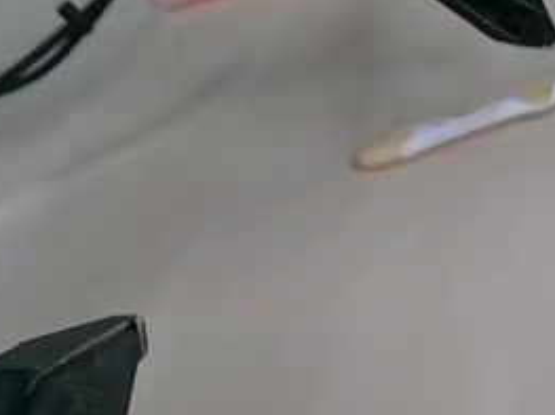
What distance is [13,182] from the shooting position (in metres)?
0.426

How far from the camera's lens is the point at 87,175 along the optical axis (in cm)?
42.4

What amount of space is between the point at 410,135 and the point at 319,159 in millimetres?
46

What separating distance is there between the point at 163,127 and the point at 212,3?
0.129 metres

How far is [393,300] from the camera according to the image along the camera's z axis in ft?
1.112

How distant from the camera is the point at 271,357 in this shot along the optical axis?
32.3 cm

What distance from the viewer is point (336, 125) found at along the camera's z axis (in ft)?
1.413

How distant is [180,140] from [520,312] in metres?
0.198

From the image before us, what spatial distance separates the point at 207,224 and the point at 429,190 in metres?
0.103

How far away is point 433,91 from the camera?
0.437m

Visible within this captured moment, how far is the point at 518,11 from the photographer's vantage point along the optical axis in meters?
0.348

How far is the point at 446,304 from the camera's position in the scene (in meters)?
0.335

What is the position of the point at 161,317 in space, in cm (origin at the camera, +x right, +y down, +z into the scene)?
(-4.6, 4.5, 34.5)

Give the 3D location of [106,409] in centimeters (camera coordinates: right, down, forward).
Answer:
(-1.8, 2.2, 9.1)

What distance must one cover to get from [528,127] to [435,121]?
5.1cm

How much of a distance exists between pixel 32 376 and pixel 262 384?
0.241 metres

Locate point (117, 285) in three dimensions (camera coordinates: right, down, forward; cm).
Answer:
(-6.6, 3.3, 36.2)

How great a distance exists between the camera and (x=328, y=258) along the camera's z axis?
0.362 m
